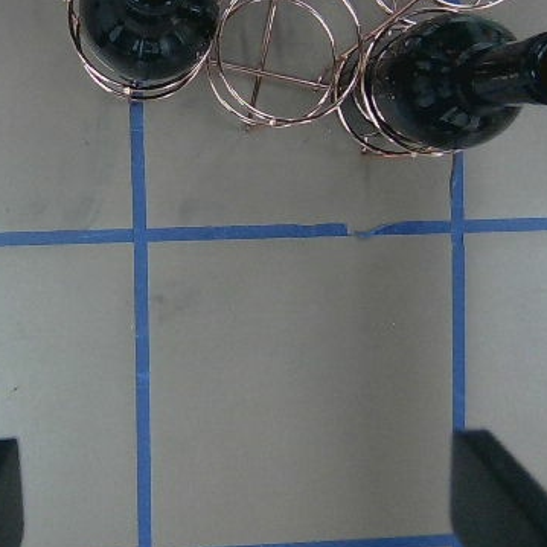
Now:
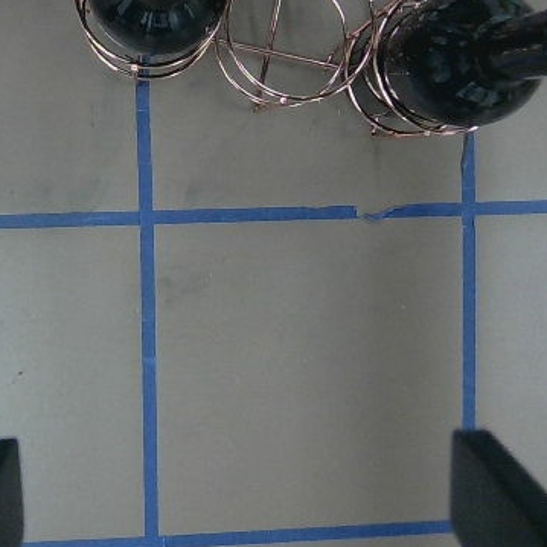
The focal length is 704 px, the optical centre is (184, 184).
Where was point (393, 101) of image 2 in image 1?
[380, 123]
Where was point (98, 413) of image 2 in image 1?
[92, 429]
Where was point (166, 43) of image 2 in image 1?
[158, 68]
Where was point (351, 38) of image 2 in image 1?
[340, 60]
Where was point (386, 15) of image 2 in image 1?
[373, 39]
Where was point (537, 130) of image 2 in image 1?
[524, 149]
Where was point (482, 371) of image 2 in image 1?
[471, 386]
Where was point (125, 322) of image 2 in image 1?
[119, 338]
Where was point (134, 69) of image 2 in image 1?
[127, 91]
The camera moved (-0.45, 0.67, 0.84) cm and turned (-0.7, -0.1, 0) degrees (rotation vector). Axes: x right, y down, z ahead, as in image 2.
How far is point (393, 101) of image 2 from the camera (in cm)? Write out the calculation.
In image 1: (380, 123)
Lens distortion: small
Without the rotation = (380, 123) rotated by (0.7, 0.1, 0) degrees = (382, 114)
Shift in y = 114 − 101 = 13 px
Pixels from centre = 114 − 184 = -70 px
Depth = (focal length × move down − pixels from centre × move ahead) ÷ shift = (704 × 0.67 − (-70) × 0.84) ÷ 13 = (471.68 − (-58.8)) ÷ 13 = 530.48 ÷ 13 = 40.8 cm
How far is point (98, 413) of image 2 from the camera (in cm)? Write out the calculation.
In image 1: (92, 429)
Lens distortion: small
Without the rotation = (92, 429) rotated by (0.7, 0.1, 0) degrees = (94, 419)
Shift in y = 419 − 413 = 6 px, too small to triangulate
Depth ≈ 50.9 cm
